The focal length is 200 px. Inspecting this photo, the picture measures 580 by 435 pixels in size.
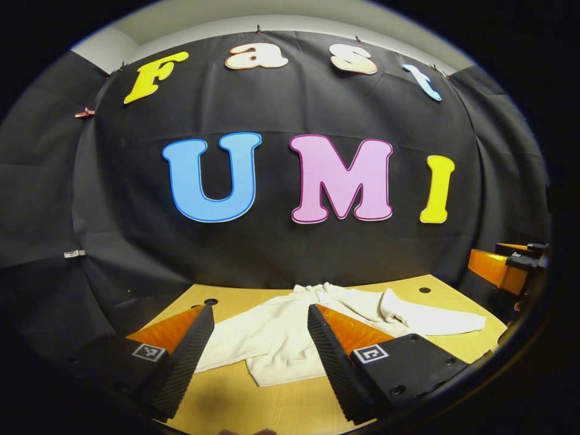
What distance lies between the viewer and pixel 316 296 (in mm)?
615

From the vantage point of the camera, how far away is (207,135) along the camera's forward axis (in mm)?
511

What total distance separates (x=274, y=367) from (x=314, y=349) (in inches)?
4.13

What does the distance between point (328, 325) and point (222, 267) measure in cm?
63.6

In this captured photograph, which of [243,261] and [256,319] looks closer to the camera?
[256,319]

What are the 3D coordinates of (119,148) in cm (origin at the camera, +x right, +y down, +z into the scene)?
(-62.5, -30.8, 47.3)

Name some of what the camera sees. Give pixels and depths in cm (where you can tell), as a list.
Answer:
- wooden table [299,404]
- cream long-sleeved garment [275,339]: 40.0 cm

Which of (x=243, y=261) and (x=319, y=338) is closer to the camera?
(x=319, y=338)

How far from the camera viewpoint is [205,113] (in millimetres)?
490

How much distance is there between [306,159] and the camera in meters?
0.547

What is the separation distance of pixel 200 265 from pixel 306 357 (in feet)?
1.734

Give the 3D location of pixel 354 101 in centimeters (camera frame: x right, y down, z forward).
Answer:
(23.2, -43.5, 51.0)

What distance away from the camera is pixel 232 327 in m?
0.451

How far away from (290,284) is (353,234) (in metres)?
0.319

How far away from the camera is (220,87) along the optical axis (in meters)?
0.469

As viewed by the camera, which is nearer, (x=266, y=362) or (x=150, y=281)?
(x=266, y=362)

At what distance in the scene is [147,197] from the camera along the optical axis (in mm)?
551

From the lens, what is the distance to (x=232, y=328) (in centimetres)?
44.2
